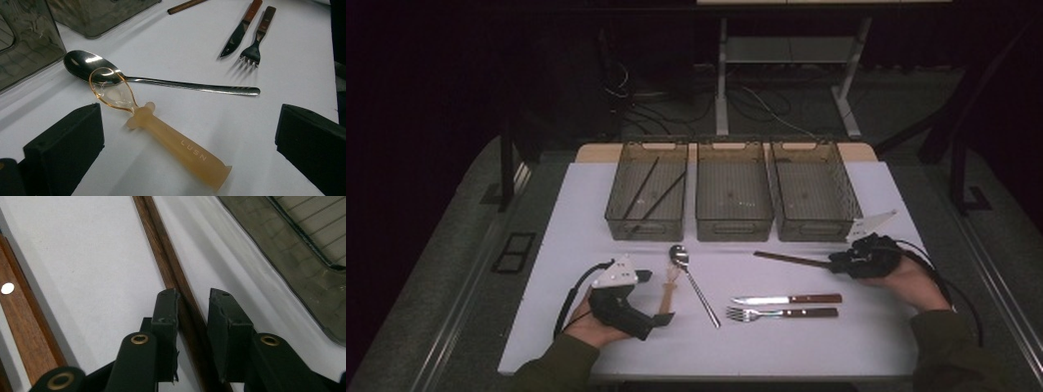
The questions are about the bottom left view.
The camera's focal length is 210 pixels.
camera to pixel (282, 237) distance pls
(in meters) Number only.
0.103
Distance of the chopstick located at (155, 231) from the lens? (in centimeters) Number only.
12.6
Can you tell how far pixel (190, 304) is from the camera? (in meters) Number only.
0.096
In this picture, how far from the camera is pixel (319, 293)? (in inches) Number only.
4.0
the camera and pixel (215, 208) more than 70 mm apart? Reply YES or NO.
YES
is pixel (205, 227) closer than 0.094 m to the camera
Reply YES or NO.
NO
